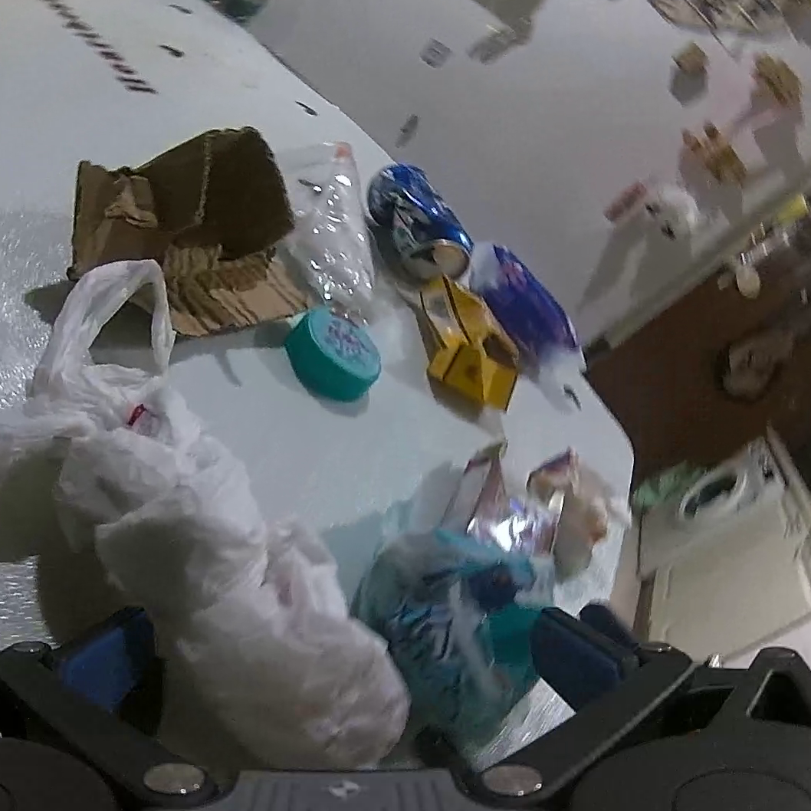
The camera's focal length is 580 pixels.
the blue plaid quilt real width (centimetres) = not found
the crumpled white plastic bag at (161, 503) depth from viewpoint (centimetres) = 13
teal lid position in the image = (333, 353)
